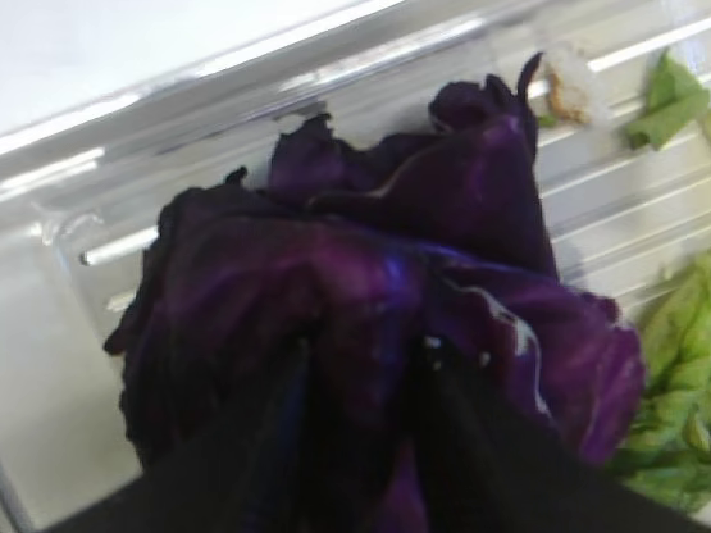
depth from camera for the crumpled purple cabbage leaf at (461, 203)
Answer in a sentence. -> The depth at the crumpled purple cabbage leaf at (461, 203) is 4.4 inches.
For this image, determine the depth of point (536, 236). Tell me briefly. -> The depth at point (536, 236) is 4.6 inches.
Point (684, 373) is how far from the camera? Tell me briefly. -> Point (684, 373) appears at a camera distance of 5.6 inches.
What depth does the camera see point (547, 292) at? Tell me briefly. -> The camera sees point (547, 292) at a depth of 4.6 inches.
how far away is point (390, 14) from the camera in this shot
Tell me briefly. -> The distance between the lens and point (390, 14) is 4.9 inches.
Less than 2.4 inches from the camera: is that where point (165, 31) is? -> No.
